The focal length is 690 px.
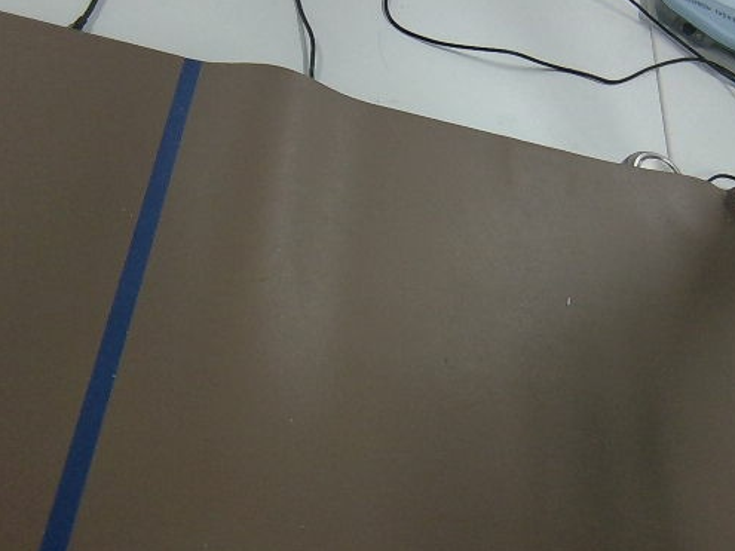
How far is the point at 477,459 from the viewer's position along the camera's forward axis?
34.7cm

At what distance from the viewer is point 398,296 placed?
375 millimetres

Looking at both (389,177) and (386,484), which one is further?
(389,177)

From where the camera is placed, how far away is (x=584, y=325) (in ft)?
1.30

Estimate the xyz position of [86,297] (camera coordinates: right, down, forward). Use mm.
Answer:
(-133, 10, 335)

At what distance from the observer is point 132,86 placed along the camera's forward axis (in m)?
0.39

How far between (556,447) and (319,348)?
135mm

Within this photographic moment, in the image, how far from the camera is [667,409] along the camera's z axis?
38.6 cm

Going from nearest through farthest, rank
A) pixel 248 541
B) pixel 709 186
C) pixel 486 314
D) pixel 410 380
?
pixel 248 541
pixel 410 380
pixel 486 314
pixel 709 186

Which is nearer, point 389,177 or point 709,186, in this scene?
point 389,177

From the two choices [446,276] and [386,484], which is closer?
[386,484]

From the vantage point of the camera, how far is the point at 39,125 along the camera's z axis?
0.37 m

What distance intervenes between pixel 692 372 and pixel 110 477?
0.32m

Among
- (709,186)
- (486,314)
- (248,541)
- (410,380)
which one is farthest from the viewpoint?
(709,186)

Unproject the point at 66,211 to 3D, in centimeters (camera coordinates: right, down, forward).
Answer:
(-15.0, -3.2, 35.0)

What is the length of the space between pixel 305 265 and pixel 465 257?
0.09 metres

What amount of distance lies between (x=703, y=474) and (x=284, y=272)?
0.835 ft

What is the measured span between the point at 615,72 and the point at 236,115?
423 mm

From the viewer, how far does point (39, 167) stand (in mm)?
357

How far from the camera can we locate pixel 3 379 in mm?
311

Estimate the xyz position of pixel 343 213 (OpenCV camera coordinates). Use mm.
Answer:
(-13, -35, 388)

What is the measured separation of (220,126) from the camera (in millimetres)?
391

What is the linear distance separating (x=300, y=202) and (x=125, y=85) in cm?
11.8
